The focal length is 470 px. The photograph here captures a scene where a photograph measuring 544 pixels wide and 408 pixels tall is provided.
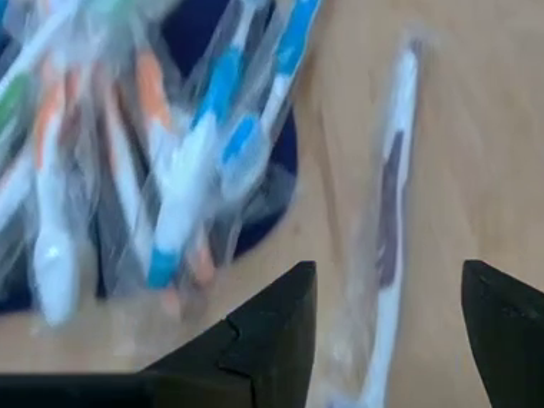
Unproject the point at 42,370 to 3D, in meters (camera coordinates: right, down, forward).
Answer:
(-0.075, 0.055, 0.166)

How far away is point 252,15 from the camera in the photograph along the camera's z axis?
22.3 centimetres

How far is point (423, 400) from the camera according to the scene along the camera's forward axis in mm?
131

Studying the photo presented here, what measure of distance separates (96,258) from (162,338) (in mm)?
38

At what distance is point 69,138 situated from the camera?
188 mm

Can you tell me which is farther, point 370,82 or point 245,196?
point 370,82

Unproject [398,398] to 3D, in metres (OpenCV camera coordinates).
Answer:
(0.038, 0.058, 0.133)

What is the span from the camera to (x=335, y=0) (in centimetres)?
23.6

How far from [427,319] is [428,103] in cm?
9.3

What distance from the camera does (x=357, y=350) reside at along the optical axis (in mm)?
144

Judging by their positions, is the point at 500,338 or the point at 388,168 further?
the point at 388,168

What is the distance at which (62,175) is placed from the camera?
18.0 cm

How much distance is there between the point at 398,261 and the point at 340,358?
38 millimetres

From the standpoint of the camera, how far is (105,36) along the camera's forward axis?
206 millimetres

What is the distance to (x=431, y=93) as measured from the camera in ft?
0.623

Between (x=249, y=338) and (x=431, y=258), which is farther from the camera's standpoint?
(x=431, y=258)

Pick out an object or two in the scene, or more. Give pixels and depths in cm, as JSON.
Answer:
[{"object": "stray purple-and-white wrapped toothbrush", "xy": [375, 249], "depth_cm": 16.0}]

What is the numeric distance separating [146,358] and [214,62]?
0.123 metres
